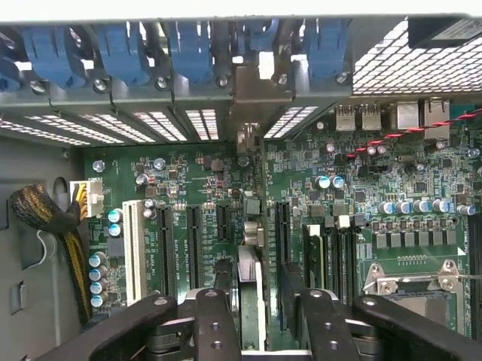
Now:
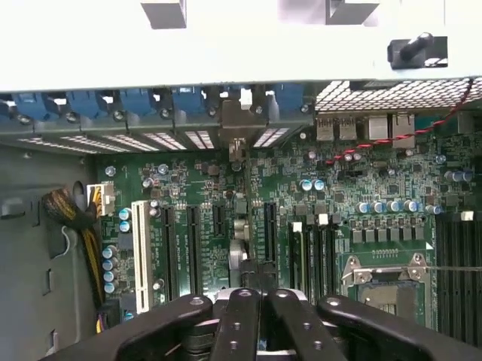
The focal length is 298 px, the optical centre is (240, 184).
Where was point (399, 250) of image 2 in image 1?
[428, 256]
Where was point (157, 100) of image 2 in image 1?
[151, 65]
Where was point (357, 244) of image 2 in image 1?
[381, 249]
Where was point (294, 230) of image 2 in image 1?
[311, 234]
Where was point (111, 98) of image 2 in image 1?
[90, 63]
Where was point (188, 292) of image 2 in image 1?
hidden
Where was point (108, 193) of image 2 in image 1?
[95, 191]
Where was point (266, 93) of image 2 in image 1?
[292, 59]
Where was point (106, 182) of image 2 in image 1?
[94, 179]
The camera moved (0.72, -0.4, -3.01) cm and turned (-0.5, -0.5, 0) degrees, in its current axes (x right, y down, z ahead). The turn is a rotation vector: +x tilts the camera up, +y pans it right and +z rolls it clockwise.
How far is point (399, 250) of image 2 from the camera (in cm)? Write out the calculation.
Match in image 1: (428, 256)
Lens distortion: small
With the camera's turn undone = (428, 256) rotated by (0.5, 0.5, 0) degrees = (431, 254)
Disparity in x = 431 − 399 = 32 px
Pixels from centre = 431 − 240 = 191 px
Depth = (focal length × move right − pixels from centre × move ahead) ÷ disparity = (298 × 0.72 − 191 × (-3.01)) ÷ 32 = (214.56 − (-574.91)) ÷ 32 = 789.47 ÷ 32 = 24.7 cm
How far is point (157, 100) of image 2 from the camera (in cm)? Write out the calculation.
Match in image 1: (151, 65)
Lens distortion: small
With the camera's turn undone = (151, 65) rotated by (0.5, 0.5, 0) degrees = (154, 62)
Disparity in y = 62 − 100 = -38 px
Pixels from centre = 62 − 184 = -122 px
Depth = (focal length × move down − pixels from centre × move ahead) ÷ disparity = (298 × (-0.4) − (-122) × (-3.01)) ÷ (-38) = (-119.2 − 367.22) ÷ (-38) = -486.42 ÷ (-38) = 12.8 cm
